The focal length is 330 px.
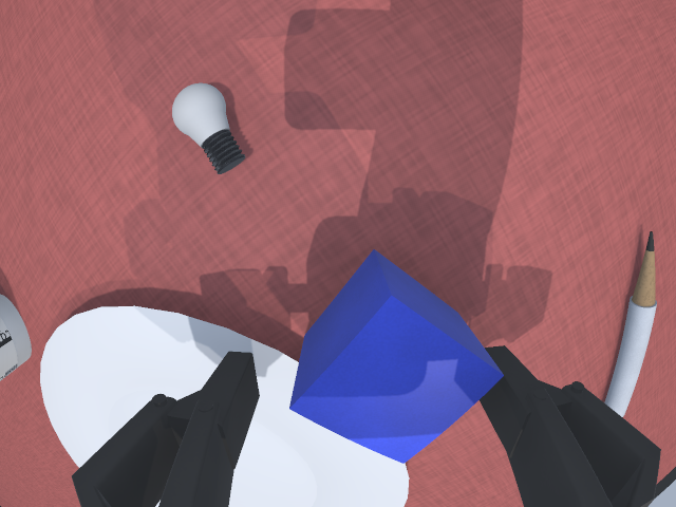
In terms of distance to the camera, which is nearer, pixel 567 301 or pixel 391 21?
pixel 391 21

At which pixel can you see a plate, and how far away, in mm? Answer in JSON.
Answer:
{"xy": [176, 361], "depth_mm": 126}

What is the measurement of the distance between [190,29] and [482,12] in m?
0.12

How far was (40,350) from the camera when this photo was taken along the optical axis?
14.3 cm

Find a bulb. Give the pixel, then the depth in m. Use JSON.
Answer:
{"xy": [207, 125], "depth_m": 0.096}

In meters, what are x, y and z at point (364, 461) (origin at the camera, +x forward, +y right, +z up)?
(0.139, 0.013, -0.103)

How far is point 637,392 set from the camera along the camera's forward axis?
0.487 feet

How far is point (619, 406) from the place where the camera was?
0.13 m

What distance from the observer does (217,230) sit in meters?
0.12

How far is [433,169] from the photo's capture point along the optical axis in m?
0.12

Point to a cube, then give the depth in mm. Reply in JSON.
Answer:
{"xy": [390, 363], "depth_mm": 84}

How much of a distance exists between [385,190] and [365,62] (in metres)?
0.05

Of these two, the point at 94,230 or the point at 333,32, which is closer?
the point at 333,32

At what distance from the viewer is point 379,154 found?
11.4 cm

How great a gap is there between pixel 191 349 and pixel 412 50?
0.15m

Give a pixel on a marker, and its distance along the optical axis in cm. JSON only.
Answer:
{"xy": [635, 335], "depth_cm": 12.0}

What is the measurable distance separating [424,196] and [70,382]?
0.21 metres

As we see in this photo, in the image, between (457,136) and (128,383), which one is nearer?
(457,136)

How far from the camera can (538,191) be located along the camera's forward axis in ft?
0.38

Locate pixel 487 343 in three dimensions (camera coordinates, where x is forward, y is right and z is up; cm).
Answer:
(13.4, 6.8, -4.1)

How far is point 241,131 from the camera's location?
0.11 m
